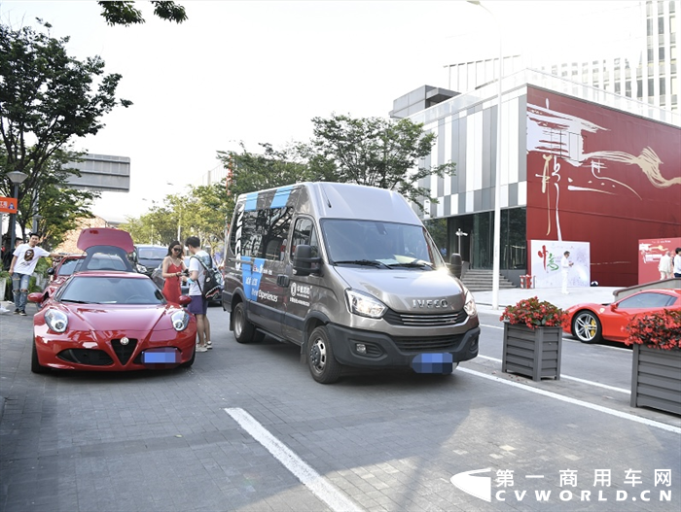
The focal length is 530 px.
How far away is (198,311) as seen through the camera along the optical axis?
8.29 metres

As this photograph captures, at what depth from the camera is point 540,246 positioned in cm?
2925

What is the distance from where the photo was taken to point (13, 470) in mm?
3646

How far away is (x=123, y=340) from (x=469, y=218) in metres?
31.5

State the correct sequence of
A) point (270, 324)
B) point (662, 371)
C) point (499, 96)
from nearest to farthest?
point (662, 371) < point (270, 324) < point (499, 96)

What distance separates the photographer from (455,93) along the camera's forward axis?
1912 inches

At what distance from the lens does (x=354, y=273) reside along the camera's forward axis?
6.16 m

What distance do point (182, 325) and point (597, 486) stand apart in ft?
15.9

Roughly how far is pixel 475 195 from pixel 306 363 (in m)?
28.1

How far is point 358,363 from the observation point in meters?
5.83

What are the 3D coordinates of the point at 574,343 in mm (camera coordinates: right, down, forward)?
(4769, 1785, 10844)

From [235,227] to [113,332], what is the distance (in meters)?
4.26

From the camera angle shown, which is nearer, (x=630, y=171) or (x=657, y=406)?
(x=657, y=406)

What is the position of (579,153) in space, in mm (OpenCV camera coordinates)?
(14092, -6085, 31391)

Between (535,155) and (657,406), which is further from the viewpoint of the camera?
(535,155)

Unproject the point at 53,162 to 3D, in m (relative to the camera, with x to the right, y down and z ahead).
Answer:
(-14.15, -4.61, 26.28)

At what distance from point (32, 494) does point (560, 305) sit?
2010 cm

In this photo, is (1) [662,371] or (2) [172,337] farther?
(2) [172,337]

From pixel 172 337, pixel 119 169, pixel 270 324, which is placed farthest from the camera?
pixel 119 169

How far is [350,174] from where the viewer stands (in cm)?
2711

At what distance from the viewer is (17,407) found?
5113 mm

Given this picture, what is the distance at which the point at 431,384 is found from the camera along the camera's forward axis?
255 inches

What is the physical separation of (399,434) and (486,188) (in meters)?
29.3
